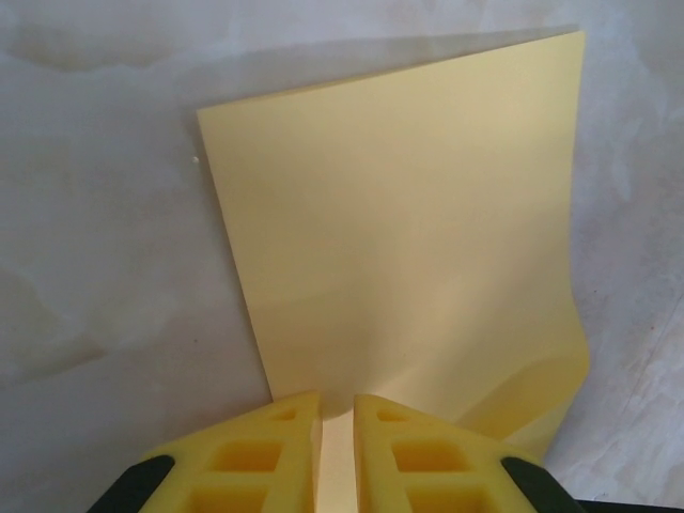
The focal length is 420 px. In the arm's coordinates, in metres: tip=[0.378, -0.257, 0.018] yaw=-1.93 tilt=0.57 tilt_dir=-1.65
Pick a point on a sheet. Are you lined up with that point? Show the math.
Sheet: pixel (406, 214)
Where the gripper would land: (332, 406)
Gap right in the image: about 0.018 m
Gap up in the image: about 0.042 m
Image right, in the arm's axes = (cos(yaw), sin(yaw)) = (cos(-1.93), sin(-1.93)) = (-0.352, -0.936)
Image up, in the arm's axes = (-sin(yaw), cos(yaw)) = (0.936, -0.352)
Move = gap right * image right + gap up * image up = 0.018 * (-0.352, -0.936) + 0.042 * (0.936, -0.352) = (0.033, -0.032) m
Goal = tip + move = (0.378, -0.257) + (0.033, -0.032) = (0.411, -0.289) m
Length of the move = sqrt(0.033^2 + (-0.032)^2) = 0.046 m
Lined up (within 0.02 m)? 0.046 >= 0.02, so no
